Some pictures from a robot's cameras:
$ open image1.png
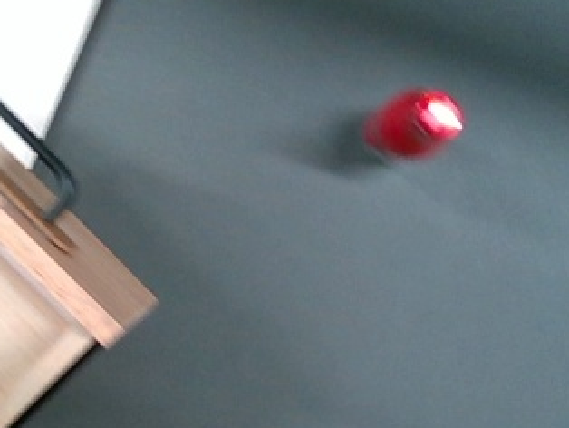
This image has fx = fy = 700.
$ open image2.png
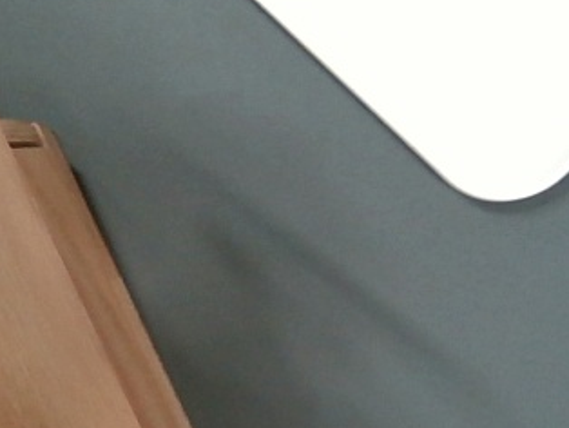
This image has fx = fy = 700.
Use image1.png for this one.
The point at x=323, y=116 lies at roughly 0.673 m from the camera.
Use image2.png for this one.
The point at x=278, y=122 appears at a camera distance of 0.371 m.
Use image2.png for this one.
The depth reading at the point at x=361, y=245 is 0.364 m.
